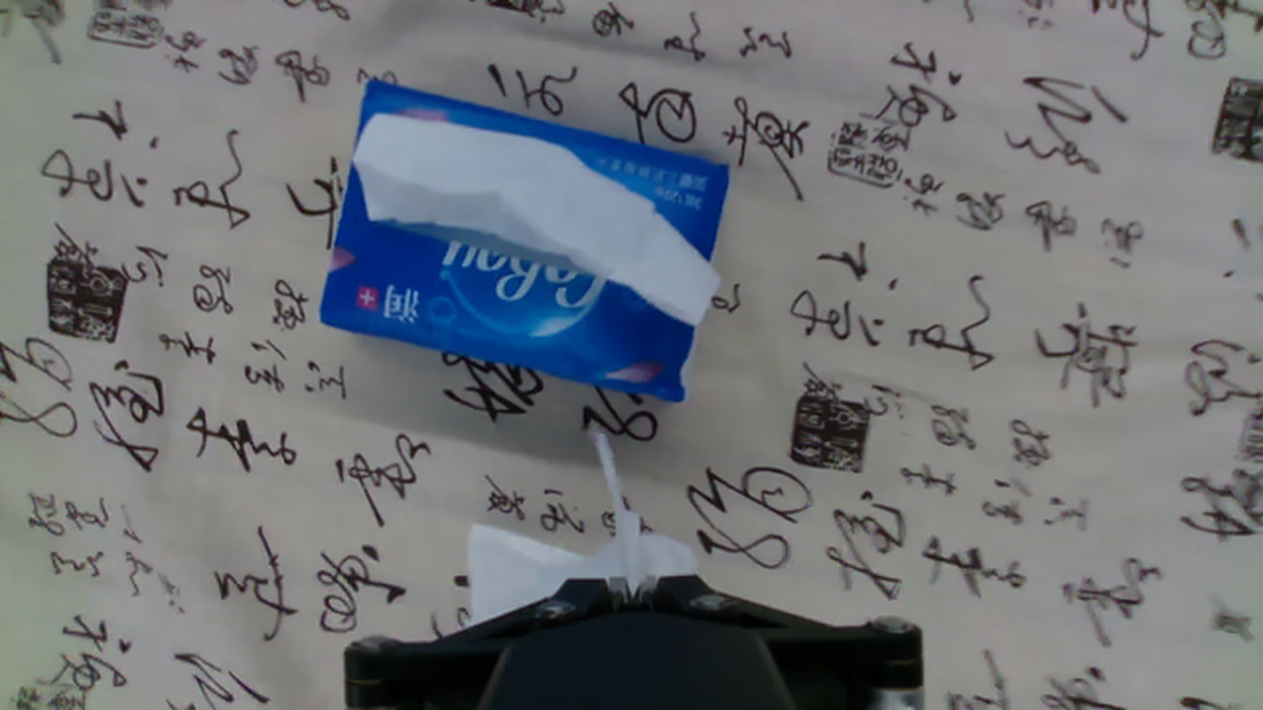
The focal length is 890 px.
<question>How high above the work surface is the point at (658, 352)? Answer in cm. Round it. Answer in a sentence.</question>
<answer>Relative to the work surface, the height of the point at (658, 352) is 4 centimeters.</answer>
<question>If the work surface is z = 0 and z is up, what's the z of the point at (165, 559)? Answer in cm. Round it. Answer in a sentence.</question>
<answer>Measured up from the work surface, the point at (165, 559) is at 0 centimeters.</answer>
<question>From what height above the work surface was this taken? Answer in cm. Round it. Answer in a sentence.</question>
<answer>The camera is 37 centimeters above the work surface.</answer>
